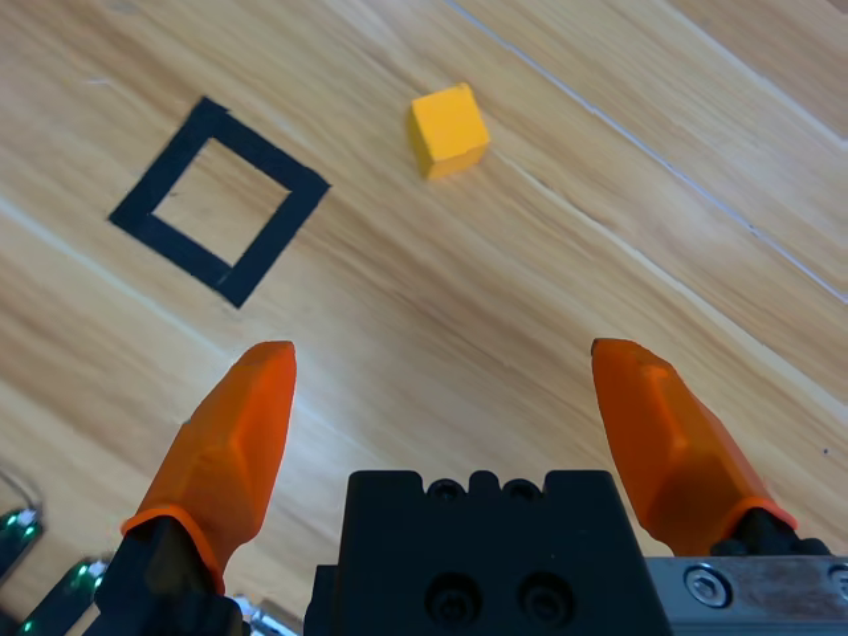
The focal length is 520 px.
Would the yellow cube at (447, 129) go between two walls 31 mm apart? (yes/no)
No.
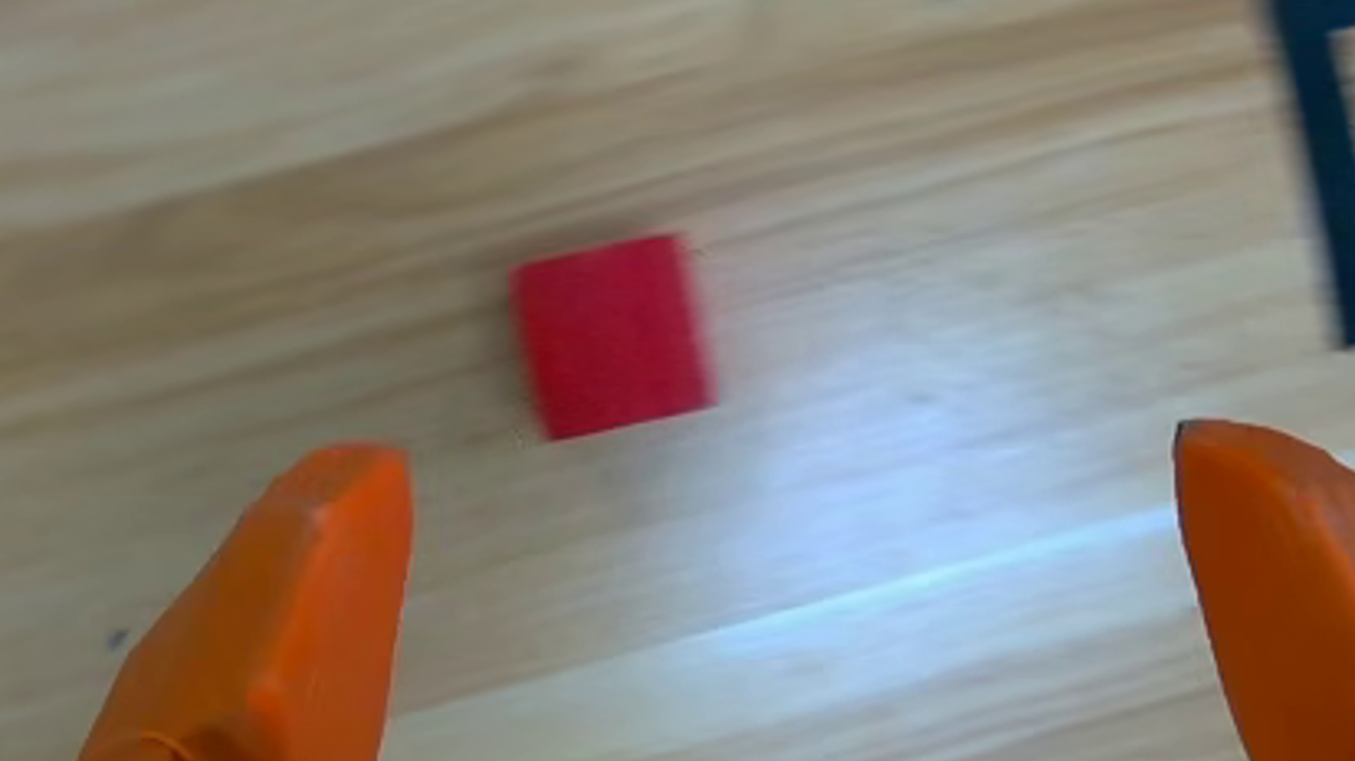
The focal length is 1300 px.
Would the red cube at (611, 336) go between two walls 30 mm apart? (yes/no)
No.
